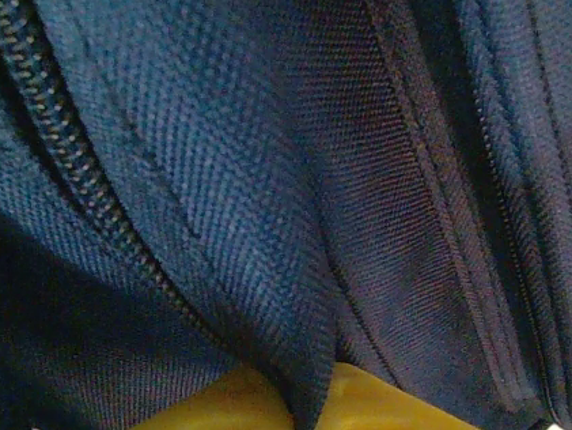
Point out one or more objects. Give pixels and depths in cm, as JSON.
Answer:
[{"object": "zipper track", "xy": [29, 74], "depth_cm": 6.2}]

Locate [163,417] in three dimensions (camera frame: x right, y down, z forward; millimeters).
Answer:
(-16, 27, 72)

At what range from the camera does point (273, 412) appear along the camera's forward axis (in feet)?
0.24

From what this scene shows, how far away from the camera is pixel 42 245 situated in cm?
7.5

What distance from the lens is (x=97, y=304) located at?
0.08 metres

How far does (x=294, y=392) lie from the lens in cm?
7.4

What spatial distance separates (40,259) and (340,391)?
0.156ft

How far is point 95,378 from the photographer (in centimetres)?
8.8

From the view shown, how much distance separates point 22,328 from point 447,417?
64mm

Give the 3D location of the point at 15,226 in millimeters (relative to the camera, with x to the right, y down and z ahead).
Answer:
(-37, 2, 72)

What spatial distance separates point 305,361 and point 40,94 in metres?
0.05

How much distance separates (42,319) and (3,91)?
0.04 m

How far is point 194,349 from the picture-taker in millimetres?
86

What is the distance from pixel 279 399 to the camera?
0.251 feet

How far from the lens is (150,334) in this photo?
8.5 centimetres
